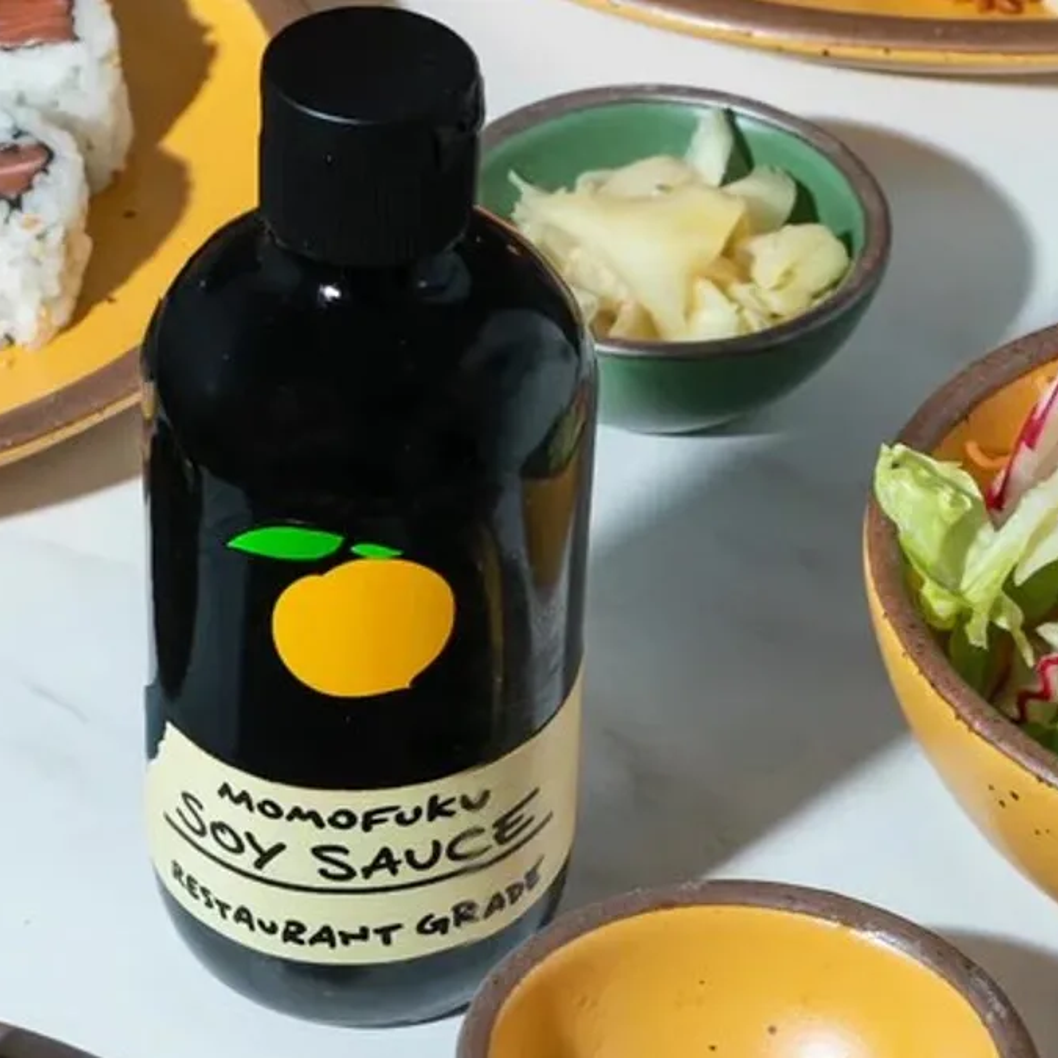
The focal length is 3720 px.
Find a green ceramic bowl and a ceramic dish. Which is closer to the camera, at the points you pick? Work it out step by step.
Green ceramic bowl: at (668, 130), depth ≈ 62.7 cm
Ceramic dish: at (740, 983), depth ≈ 49.4 cm
Comparison: 49.4 < 62.7
Closer: ceramic dish
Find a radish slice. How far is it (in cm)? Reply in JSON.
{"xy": [1054, 411], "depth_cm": 54.3}
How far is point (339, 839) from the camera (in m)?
0.48
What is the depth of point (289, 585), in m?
0.47
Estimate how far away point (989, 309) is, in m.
0.64
